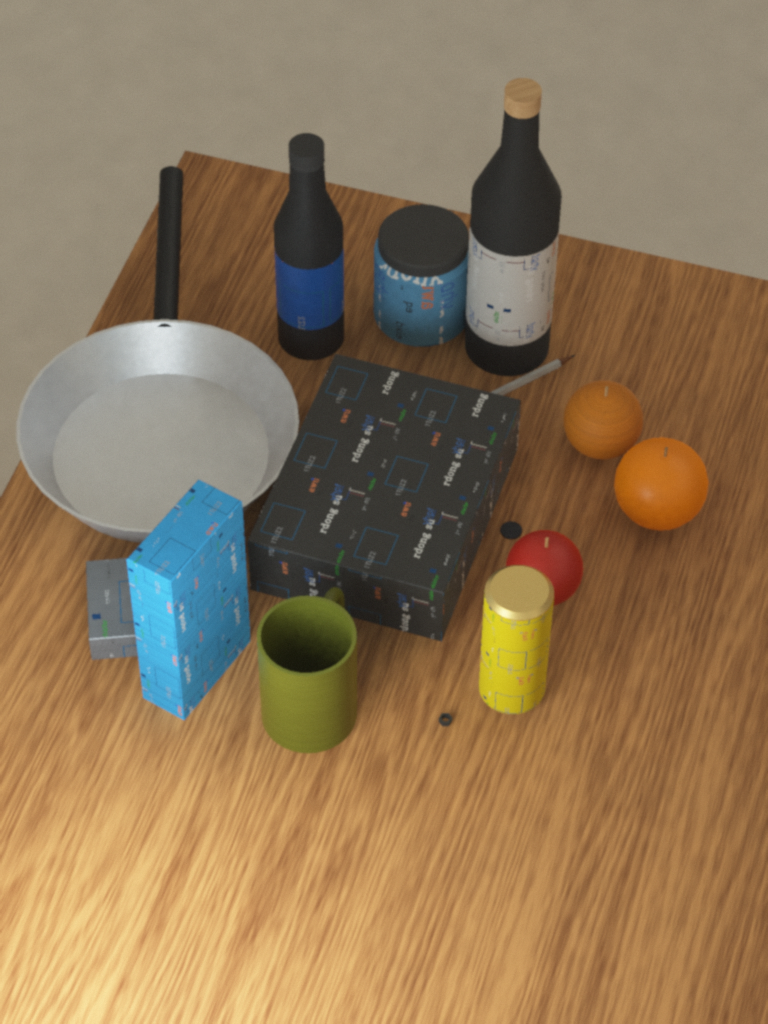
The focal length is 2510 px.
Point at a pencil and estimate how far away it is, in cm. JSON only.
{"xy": [532, 376], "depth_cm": 222.2}
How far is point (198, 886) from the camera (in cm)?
190.2
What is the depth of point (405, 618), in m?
2.04
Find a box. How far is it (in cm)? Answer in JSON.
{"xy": [190, 598], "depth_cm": 190.1}
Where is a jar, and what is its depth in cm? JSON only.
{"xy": [421, 275], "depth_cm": 218.0}
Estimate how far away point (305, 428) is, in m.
2.10
